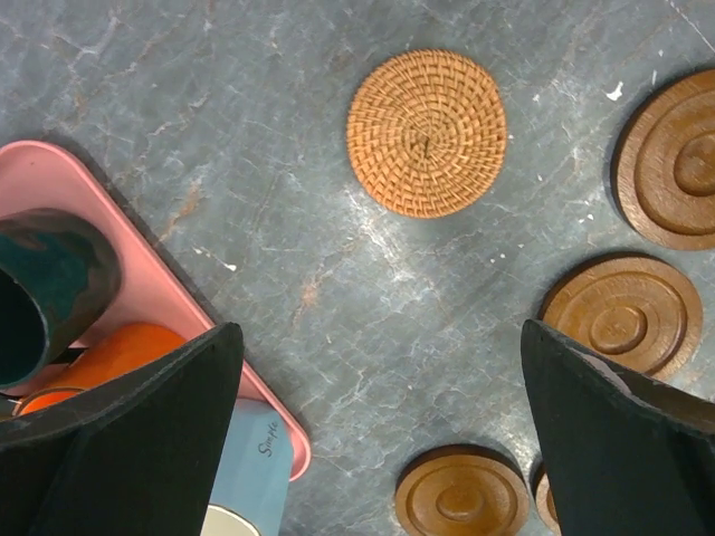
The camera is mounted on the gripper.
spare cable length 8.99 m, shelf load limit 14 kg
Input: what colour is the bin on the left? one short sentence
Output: The bin is pink.
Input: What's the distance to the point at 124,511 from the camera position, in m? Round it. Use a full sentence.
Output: Along the camera's viewing axis, the point at 124,511 is 0.08 metres out.
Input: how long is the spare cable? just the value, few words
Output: 8.99 m
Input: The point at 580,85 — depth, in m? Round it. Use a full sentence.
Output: The z-distance from the camera to the point at 580,85 is 0.28 metres.
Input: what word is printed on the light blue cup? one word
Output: Simple
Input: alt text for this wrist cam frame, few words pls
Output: Gripper above coasters and a bin of cups
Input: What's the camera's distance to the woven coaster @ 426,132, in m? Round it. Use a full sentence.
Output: The woven coaster @ 426,132 sits 0.29 metres from the camera.
